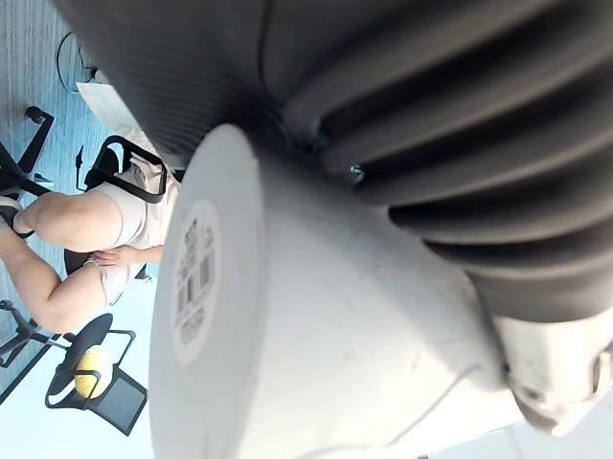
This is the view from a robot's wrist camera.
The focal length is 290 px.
Input: In this image, which is closer: the spot at (179, 131) or the spot at (244, 228)? Answer in a sentence.
Output: That would be the spot at (244, 228).
Input: In this image, which is closer: the spot at (575, 54) or the spot at (482, 347)? Answer in a sentence.
Output: That would be the spot at (575, 54).
Input: How far into the scene is the spot at (208, 143), counting from the camera, in m? Tell me briefly.
Output: Looks like 0.08 m.
Input: Find the distance between the spot at (290, 201) and the camera. [m] Tell me briefly.
Output: 0.06 m from the camera.
